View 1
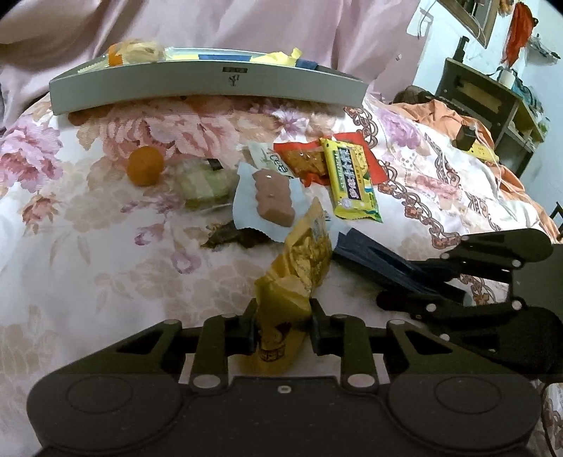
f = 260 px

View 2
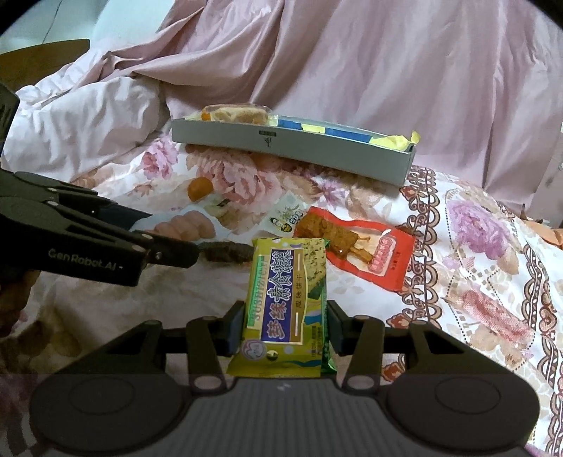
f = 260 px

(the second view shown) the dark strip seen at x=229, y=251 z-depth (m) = 0.244
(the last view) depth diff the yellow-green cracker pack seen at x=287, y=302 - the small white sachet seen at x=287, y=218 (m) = -0.158
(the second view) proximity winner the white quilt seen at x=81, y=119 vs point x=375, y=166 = point x=375, y=166
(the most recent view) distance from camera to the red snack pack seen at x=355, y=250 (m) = 0.264
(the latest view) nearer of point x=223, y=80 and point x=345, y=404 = point x=345, y=404
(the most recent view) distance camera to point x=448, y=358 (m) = 0.058
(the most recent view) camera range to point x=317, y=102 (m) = 0.563
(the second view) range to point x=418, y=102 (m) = 0.467
